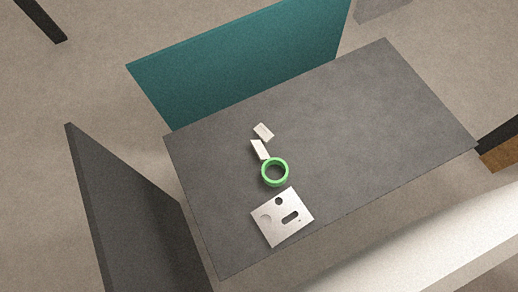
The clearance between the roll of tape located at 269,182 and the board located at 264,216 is 2.4 centimeters.
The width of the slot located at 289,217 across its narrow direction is 2.1 centimeters.
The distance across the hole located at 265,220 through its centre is 4.2 centimeters.
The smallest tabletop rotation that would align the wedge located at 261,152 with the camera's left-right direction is 63 deg.
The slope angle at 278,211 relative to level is 0 deg.
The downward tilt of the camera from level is 67 deg.
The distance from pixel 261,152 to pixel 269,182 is 12.9 centimeters.
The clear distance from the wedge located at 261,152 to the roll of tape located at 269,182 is 1.2 centimeters.
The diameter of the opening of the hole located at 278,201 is 2.8 centimeters.
